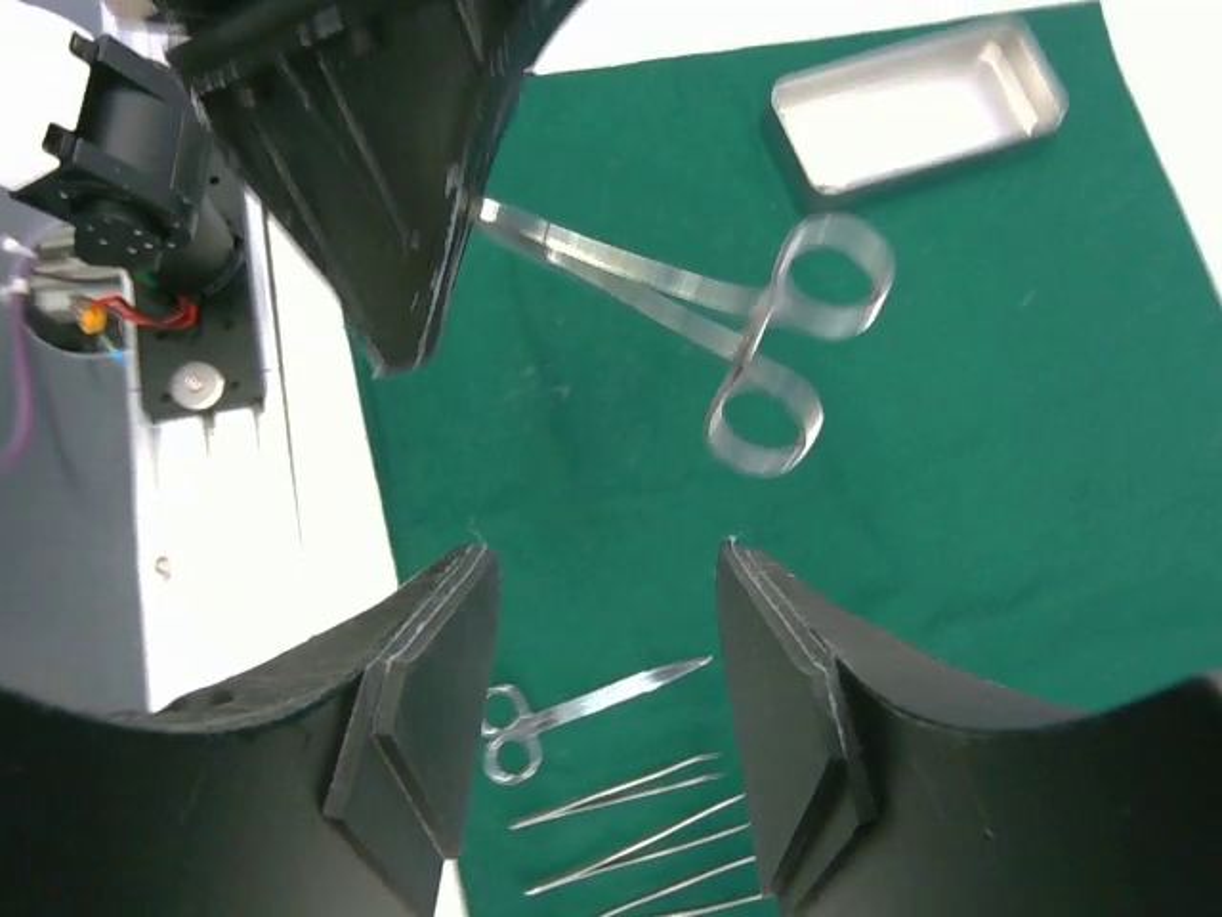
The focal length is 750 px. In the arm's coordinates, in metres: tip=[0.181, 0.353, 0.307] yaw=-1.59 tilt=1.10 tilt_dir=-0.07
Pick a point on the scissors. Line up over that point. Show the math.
Scissors: pixel (527, 725)
Where the gripper would land: (551, 606)
Gap right in the image ≈ -0.012 m
Gap up in the image ≈ -0.065 m
Image right, in the arm's axes = (cos(yaw), sin(yaw)) = (cos(-1.59), sin(-1.59)) = (-0.019, -1.000)
Image up, in the arm's axes = (-sin(yaw), cos(yaw)) = (1.000, -0.019)
Move = gap right × image right + gap up × image up = -0.012 × (-0.019, -1.000) + (-0.065) × (1.000, -0.019) = (-0.065, 0.013) m
Goal = tip + move = (0.181, 0.353) + (-0.065, 0.013) = (0.116, 0.366) m
Length of the move = √((-0.065)² + 0.013²) = 0.066 m
Lined up before moving (within 0.02 m)? 0.066 ≥ 0.02, so no
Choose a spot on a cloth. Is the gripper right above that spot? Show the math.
Cloth: pixel (1003, 497)
Where the gripper would land: (551, 606)
Gap right in the image ≈ 0.289 m
Gap up in the image ≈ 0.070 m
Image right, in the arm's axes = (cos(yaw), sin(yaw)) = (cos(-1.59), sin(-1.59)) = (-0.019, -1.000)
Image up, in the arm's axes = (-sin(yaw), cos(yaw)) = (1.000, -0.019)
Move = gap right × image right + gap up × image up = 0.289 × (-0.019, -1.000) + 0.070 × (1.000, -0.019) = (0.065, -0.290) m
Goal = tip + move = (0.181, 0.353) + (0.065, -0.290) = (0.246, 0.063) m
Length of the move = √(0.065² + (-0.290)²) = 0.297 m
Lined up (within 0.02 m)? 0.297 ≥ 0.02, so no
